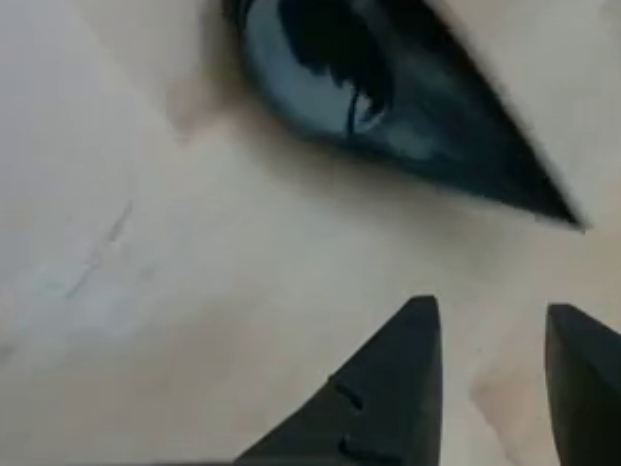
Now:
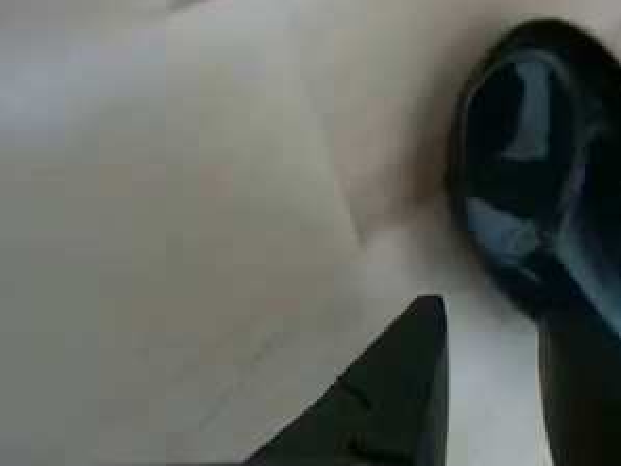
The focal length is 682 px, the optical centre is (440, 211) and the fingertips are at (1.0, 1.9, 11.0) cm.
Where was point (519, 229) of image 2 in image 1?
[348, 113]
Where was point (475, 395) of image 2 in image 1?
[369, 260]
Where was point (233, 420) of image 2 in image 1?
[105, 287]
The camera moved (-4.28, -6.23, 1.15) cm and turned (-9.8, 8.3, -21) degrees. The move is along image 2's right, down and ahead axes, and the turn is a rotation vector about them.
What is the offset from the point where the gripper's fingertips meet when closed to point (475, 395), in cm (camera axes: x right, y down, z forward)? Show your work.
Match in image 1: (369, 260)
Lens distortion: small
With the camera's turn undone = (369, 260) rotated by (9.8, -8.3, 21) degrees = (276, 97)
Disparity in y = 97 - 395 = -298 px
Pixels from centre = 97 - 211 = -114 px
Depth = (focal length * move down - pixels from centre * move ahead) / disparity = (682 * (-6.23) - (-114) * 1.15) / (-298) = (-4248.86 - (-131.1)) / (-298) = -4117.76 / (-298) = 13.8 cm
Right of the camera = (x - centre x) * depth / focal length = (475 - 440) * 13.8 / 682 = 0.7 cm
Down from the camera = (y - centre y) * depth / focal length = (395 - 211) * 13.8 / 682 = 3.7 cm
From the fingertips = (right, down, depth) - fingertips = (0.7, 3.7, 13.8) - (1.0, 1.9, 11.0) = (-0.3, 1.8, 2.8) cm
Is that point where the fingertips would close? no
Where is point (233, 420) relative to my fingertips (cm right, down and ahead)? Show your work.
Match in image 1: (105, 287)
Lens distortion: small
With the camera's turn undone = (105, 287) rotated by (9.8, -8.3, 21) degrees = (-14, 17)
Disparity in y = 17 - 420 = -403 px
Pixels from centre = 17 - 211 = -194 px
Depth = (focal length * move down - pixels from centre * move ahead) / disparity = (682 * (-6.23) - (-194) * 1.15) / (-403) = (-4248.86 - (-223.1)) / (-403) = -4025.76 / (-403) = 10.0 cm
Right of the camera = (x - centre x) * depth / focal length = (233 - 440) * 10.0 / 682 = -3.0 cm
Down from the camera = (y - centre y) * depth / focal length = (420 - 211) * 10.0 / 682 = 3.1 cm
From the fingertips = (right, down, depth) - fingertips = (-3.0, 3.1, 10.0) - (1.0, 1.9, 11.0) = (-4.0, 1.2, -1.0) cm
Is that point where the fingertips would close? maybe
